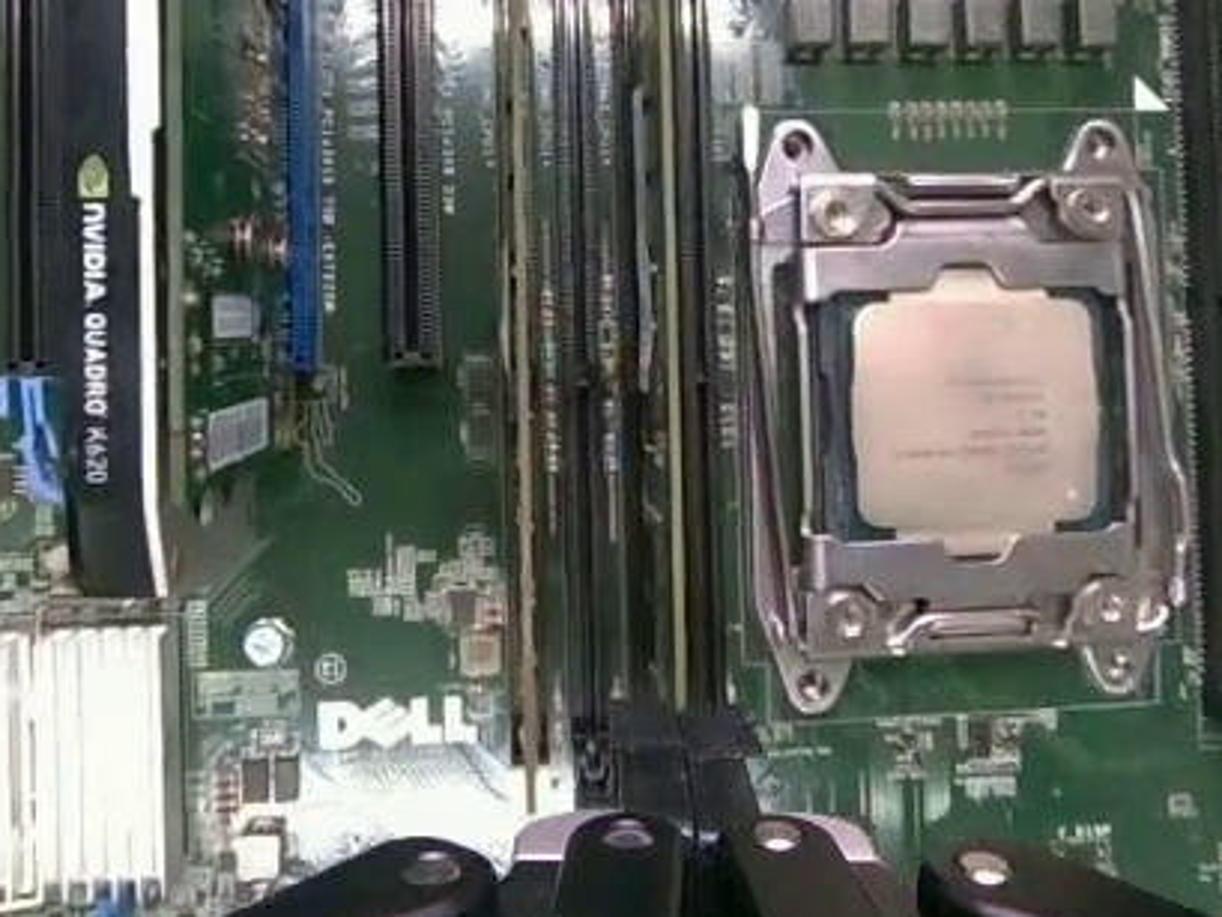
I need the width of the square processor socket near (978, 377). (Unit: inches) Reply in plain English.
Best guess: 1.8 in.
So how far away from us is the square processor socket near (978, 377) in this picture? (Unit: inches) Reply in plain English.
Approximately 8.0 in.
